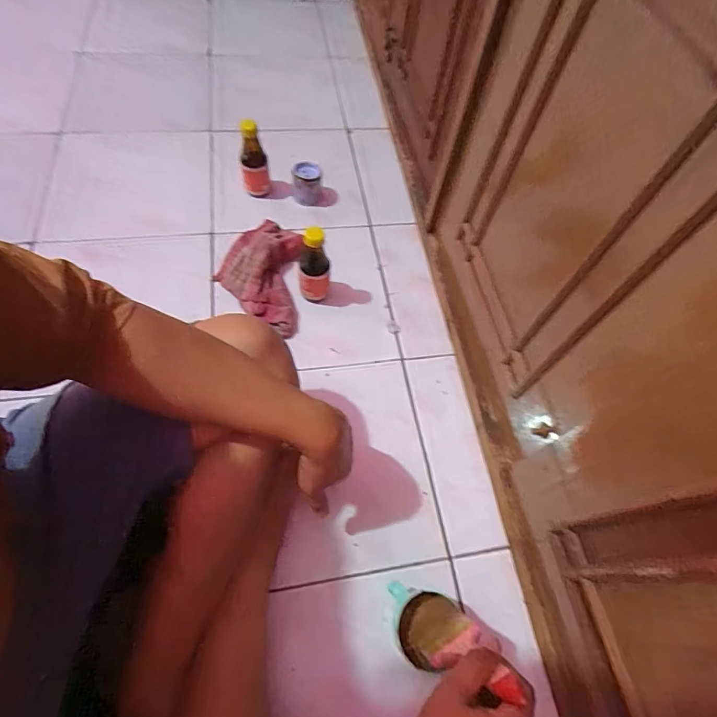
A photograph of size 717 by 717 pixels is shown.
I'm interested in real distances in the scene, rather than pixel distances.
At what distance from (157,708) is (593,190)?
0.877 m

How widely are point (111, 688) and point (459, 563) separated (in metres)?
0.401

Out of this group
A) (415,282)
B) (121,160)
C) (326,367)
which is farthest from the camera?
(121,160)

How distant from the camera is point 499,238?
2.638 feet

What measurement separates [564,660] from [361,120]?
1310 mm

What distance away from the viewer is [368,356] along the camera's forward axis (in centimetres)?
70.2

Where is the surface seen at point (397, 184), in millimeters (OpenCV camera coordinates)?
(106, -479, 1153)

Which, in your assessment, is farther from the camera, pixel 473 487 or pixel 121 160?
pixel 121 160

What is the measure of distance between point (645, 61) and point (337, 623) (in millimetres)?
785

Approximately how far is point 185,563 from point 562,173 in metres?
0.750

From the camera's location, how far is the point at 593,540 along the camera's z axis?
404 mm

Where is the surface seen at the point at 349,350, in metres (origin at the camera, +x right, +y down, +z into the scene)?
(-0.016, -0.013, 0.705)

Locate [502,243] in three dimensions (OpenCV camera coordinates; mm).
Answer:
(277, -222, 812)

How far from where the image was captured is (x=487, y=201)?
0.605 metres

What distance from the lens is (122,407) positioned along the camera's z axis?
527 mm

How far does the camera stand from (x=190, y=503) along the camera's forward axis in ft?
1.385

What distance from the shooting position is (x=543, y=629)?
0.521 m

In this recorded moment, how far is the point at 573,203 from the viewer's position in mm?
723

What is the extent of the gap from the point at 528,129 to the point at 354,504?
0.525m

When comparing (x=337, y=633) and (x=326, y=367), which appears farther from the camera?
(x=326, y=367)

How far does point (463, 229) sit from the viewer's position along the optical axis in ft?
2.195

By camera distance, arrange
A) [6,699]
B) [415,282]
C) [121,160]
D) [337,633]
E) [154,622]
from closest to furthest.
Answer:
[6,699] → [154,622] → [337,633] → [415,282] → [121,160]

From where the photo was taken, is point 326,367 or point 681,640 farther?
point 326,367
